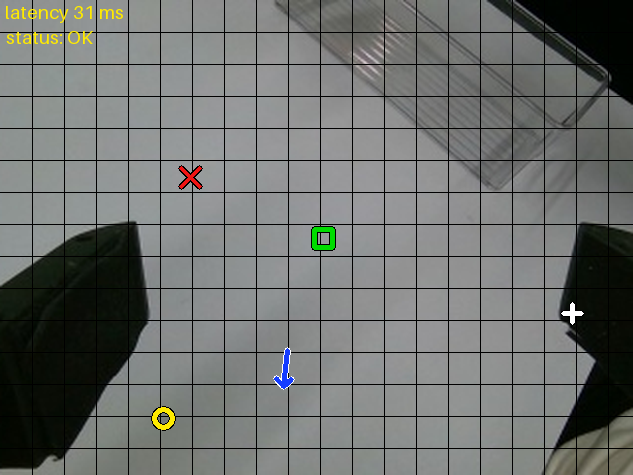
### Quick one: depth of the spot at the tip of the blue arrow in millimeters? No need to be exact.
approx. 219 millimeters

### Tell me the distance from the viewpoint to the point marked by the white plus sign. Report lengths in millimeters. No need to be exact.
approx. 88 millimeters

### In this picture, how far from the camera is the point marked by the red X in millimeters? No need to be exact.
approx. 267 millimeters

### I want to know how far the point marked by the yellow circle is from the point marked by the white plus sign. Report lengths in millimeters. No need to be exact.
approx. 180 millimeters

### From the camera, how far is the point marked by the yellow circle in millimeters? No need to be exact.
approx. 199 millimeters

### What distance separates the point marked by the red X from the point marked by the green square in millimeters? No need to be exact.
approx. 90 millimeters

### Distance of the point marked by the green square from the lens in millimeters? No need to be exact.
approx. 268 millimeters

